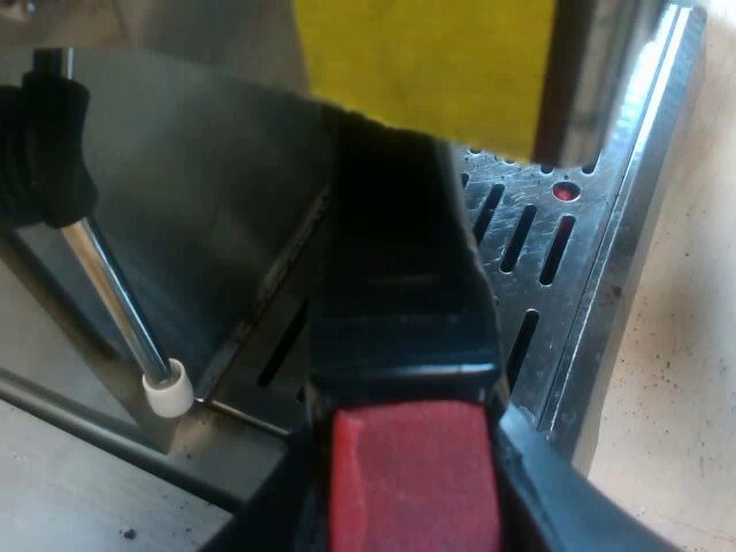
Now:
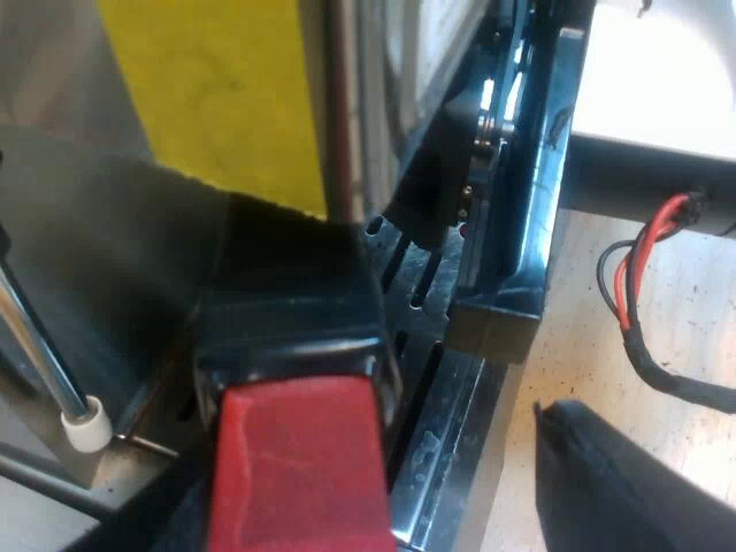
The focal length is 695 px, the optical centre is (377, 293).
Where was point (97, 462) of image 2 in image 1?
[174, 426]
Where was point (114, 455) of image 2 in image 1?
[192, 420]
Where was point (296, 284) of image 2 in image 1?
moved
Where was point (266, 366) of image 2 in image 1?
moved
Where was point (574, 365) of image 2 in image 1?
[671, 337]
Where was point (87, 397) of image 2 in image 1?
[170, 360]
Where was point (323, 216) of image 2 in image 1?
[525, 159]
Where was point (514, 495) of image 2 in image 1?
[606, 474]
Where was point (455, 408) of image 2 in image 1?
[552, 382]
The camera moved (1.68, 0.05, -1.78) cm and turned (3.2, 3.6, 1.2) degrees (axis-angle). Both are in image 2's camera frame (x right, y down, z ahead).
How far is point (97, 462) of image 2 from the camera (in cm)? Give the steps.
In image 1: (174, 426)
Lens distortion: small
With the camera's turn undone = (174, 426) rotated by (-3.2, -3.6, -1.2) degrees = (126, 475)
Shift in x = 126 - 97 = 29 px
Pixels from centre = 126 - 377 = -251 px
Depth = (focal length * move right - pixels from centre * move ahead) / shift = (695 * 1.68 - (-251) * (-1.78)) / 29 = (1167.6 - 446.78) / 29 = 720.82 / 29 = 24.9 cm
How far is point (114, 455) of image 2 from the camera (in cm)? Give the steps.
In image 1: (192, 420)
Lens distortion: small
With the camera's turn undone = (192, 420) rotated by (-3.2, -3.6, -1.2) degrees = (145, 468)
Shift in x = 145 - 114 = 31 px
Pixels from centre = 145 - 377 = -232 px
Depth = (focal length * move right - pixels from centre * move ahead) / shift = (695 * 1.68 - (-232) * (-1.78)) / 31 = (1167.6 - 412.96) / 31 = 754.64 / 31 = 24.3 cm
